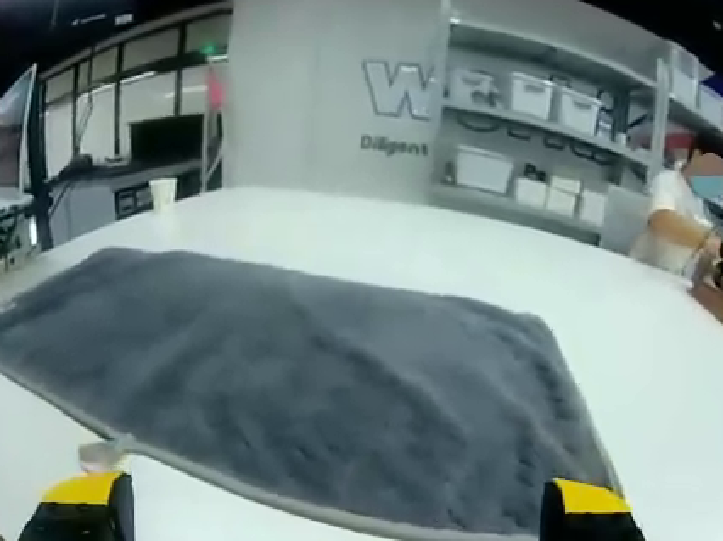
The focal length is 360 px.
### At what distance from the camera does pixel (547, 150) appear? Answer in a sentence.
Relative to the camera, pixel (547, 150) sits at a depth of 96.8 in.

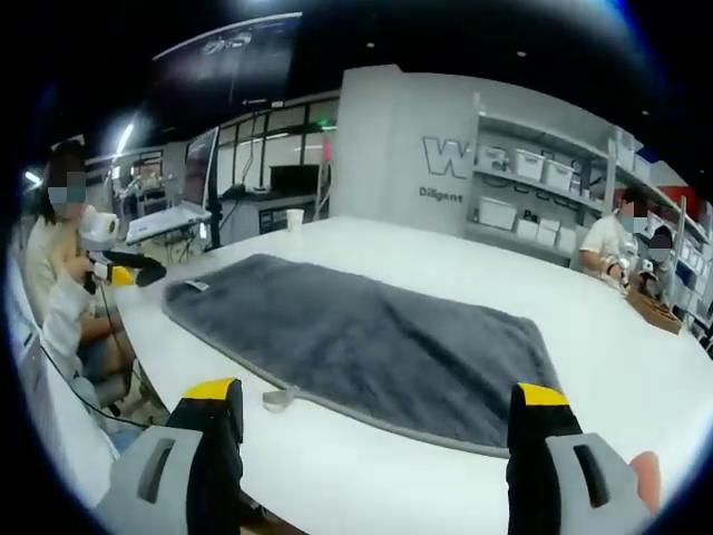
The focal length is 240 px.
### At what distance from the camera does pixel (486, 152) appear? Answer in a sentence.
Relative to the camera, pixel (486, 152) sits at a depth of 72.4 in.

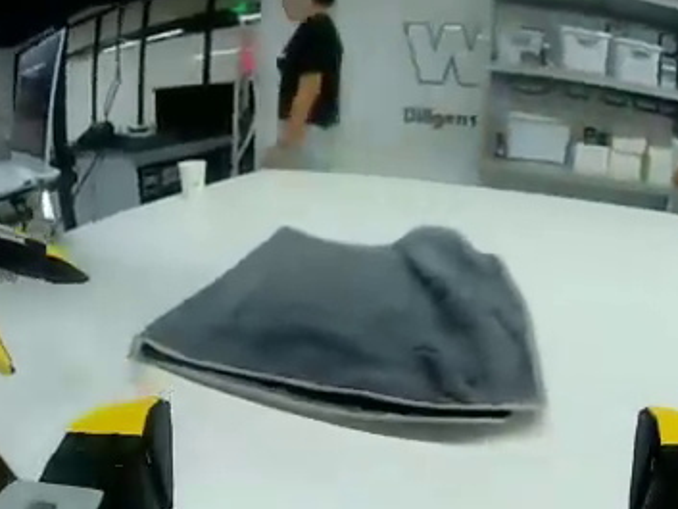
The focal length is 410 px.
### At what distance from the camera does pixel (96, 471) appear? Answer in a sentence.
Relative to the camera, pixel (96, 471) sits at a depth of 2.7 in.

